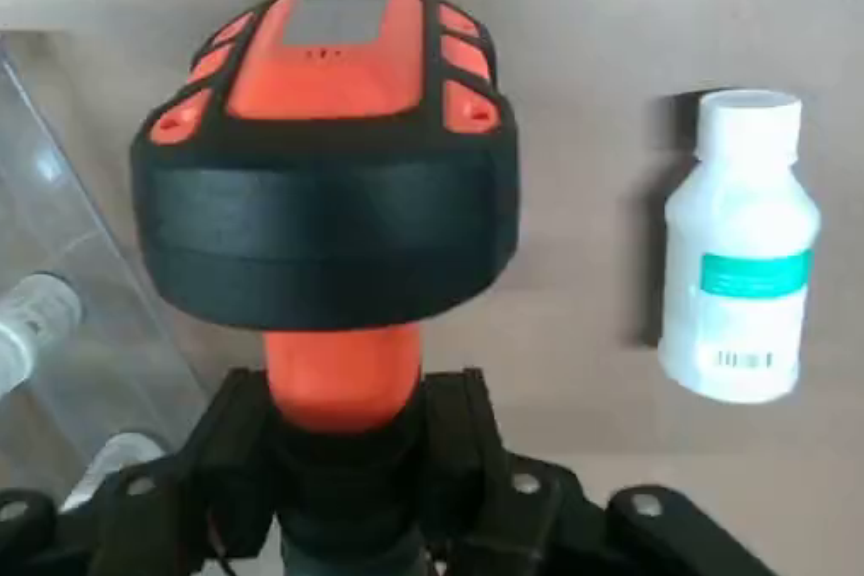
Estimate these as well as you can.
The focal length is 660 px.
- Please report the distance between the lens and the barcode scanner. Give it in centimeters.
- Somewhere near 8.1 centimeters.
- Where along the depth axis is the white bottle, counting from the camera? Give it in centimeters.
- I'd say 20.2 centimeters.
